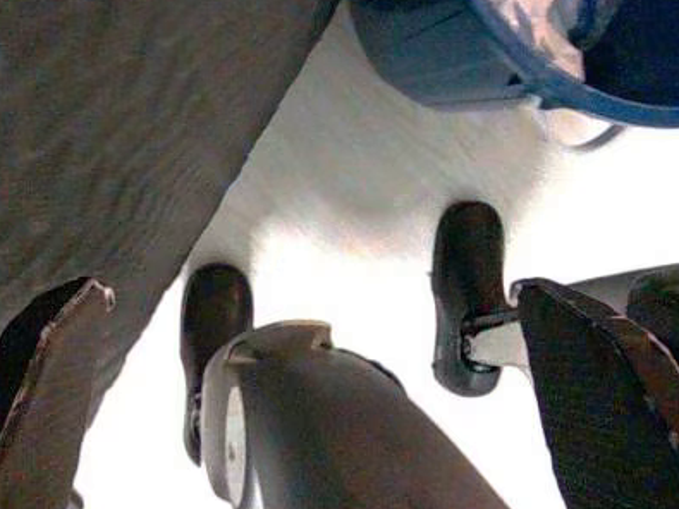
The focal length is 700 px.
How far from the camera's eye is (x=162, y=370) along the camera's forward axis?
0.619 m

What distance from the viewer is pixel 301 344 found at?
30.4cm

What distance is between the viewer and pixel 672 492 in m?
0.079

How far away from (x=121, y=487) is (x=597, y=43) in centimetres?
57.9

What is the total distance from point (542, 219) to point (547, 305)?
0.593 m

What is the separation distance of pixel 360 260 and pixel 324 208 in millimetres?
57

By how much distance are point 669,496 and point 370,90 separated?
1.964 feet

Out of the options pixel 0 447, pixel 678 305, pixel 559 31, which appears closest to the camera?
pixel 0 447

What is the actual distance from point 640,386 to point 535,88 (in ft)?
1.138

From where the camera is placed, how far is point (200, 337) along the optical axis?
606 millimetres

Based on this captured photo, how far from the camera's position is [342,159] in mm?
649

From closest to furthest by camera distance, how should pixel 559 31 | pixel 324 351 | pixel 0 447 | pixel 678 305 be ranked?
pixel 0 447 < pixel 324 351 < pixel 678 305 < pixel 559 31

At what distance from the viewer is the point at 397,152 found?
0.660 meters

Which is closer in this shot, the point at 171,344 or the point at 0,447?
the point at 0,447

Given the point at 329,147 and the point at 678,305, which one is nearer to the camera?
the point at 678,305

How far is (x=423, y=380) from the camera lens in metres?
0.673

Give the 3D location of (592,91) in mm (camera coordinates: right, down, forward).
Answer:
(139, -90, 398)

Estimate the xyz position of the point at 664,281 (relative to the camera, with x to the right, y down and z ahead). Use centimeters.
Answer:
(18.1, 1.4, 41.8)

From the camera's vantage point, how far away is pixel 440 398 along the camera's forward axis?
0.685m

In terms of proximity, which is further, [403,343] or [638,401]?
[403,343]

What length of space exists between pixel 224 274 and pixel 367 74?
0.227 meters

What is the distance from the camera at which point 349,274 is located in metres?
0.647

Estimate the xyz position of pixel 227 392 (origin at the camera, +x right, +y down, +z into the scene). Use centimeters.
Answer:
(-5.0, 6.1, 31.3)
